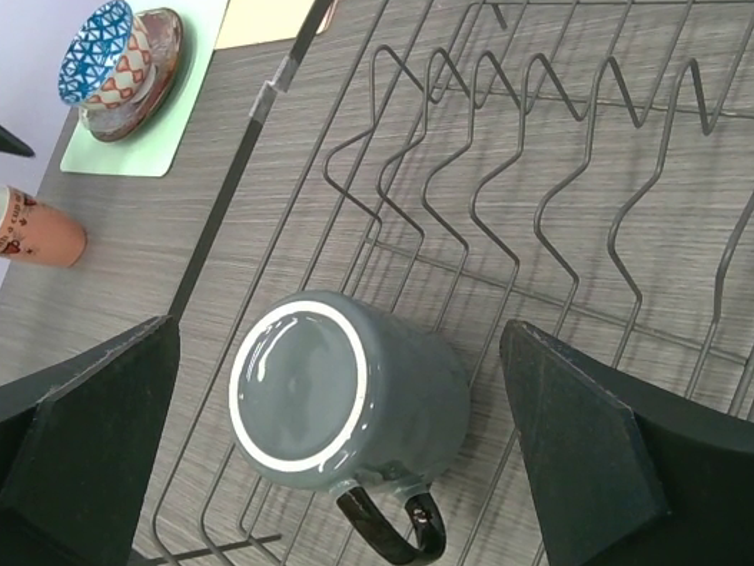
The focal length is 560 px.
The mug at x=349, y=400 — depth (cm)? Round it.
approximately 22 cm
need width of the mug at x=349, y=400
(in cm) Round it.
approximately 11 cm
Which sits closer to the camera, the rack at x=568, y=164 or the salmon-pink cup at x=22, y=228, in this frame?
the rack
